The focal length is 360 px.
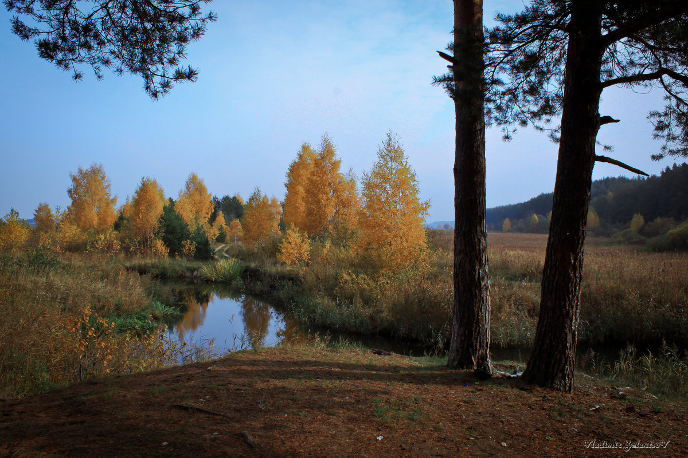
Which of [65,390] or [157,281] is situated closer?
[65,390]

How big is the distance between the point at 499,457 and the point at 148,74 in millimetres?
5571

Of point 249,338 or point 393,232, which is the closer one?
point 249,338

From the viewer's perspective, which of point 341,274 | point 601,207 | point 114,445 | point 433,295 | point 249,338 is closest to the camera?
point 114,445

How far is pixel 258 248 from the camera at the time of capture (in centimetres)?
2455

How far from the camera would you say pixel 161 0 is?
14.7ft

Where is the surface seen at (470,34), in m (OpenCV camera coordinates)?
(1.39, -2.15, 3.97)

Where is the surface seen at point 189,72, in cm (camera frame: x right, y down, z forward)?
(-195, -198, 455)

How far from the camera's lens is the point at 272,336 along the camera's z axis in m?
9.70

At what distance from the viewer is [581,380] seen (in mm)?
4406

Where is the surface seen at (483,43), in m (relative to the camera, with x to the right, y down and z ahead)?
(1.51, -2.02, 3.91)

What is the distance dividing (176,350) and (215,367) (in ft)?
7.96

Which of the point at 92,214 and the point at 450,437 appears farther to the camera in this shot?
the point at 92,214

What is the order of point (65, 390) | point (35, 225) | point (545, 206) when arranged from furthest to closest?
point (545, 206) → point (35, 225) → point (65, 390)

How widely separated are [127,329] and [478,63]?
970 centimetres

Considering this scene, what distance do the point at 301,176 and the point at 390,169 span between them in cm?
1328

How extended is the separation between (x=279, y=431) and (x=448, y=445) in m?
1.22

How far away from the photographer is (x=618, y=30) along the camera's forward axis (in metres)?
3.27

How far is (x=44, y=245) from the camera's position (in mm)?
15438

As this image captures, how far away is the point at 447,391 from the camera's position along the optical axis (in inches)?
144

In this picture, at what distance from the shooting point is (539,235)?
47.4 meters

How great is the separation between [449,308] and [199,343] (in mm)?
6318

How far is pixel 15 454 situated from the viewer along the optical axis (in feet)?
7.35
